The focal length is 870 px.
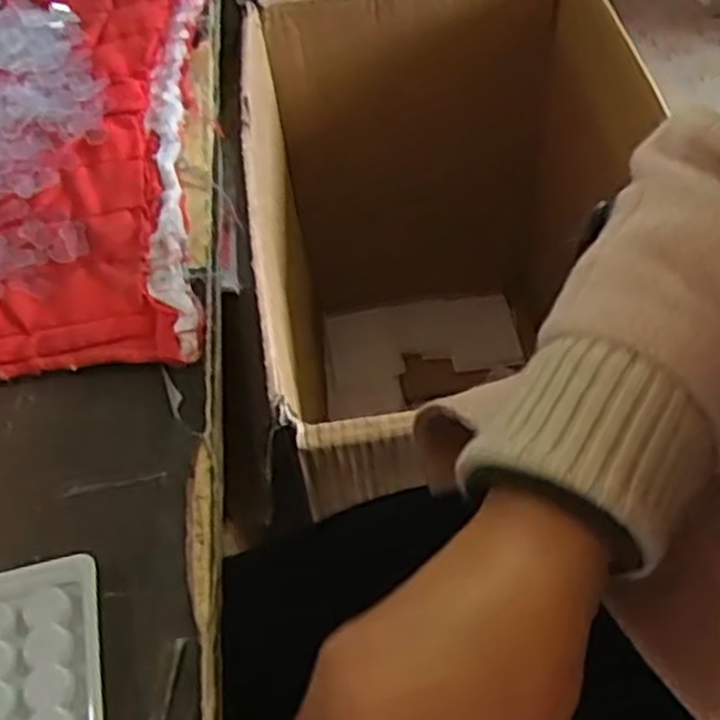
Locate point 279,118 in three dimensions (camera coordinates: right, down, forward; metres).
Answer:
(-0.085, -0.255, 0.915)

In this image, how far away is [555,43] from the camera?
3.083ft

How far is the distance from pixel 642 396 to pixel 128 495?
0.168m

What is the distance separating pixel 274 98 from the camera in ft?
2.902

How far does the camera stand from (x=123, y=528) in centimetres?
27.2

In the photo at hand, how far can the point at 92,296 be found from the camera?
32.0cm

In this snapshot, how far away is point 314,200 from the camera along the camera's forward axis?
1.050 meters

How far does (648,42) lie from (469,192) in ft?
2.332

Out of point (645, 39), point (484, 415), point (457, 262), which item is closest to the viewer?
point (484, 415)

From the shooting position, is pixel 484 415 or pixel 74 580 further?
pixel 484 415

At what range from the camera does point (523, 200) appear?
1149 millimetres

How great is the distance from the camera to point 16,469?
0.288 metres

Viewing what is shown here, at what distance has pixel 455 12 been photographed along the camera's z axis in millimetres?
850

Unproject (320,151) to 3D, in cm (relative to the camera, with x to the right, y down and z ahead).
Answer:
(-4.5, -24.0, 99.6)

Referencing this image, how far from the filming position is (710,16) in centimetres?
165.2

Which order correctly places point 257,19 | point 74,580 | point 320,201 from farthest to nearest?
point 320,201
point 257,19
point 74,580

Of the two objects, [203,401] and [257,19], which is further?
[257,19]

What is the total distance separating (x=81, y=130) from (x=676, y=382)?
0.862ft

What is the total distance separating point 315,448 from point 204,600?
28.3cm

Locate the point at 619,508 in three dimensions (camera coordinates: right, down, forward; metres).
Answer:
(0.079, 0.045, 0.263)

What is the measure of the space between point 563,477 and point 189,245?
0.552ft

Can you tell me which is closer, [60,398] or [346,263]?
[60,398]

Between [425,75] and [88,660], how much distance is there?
804 millimetres
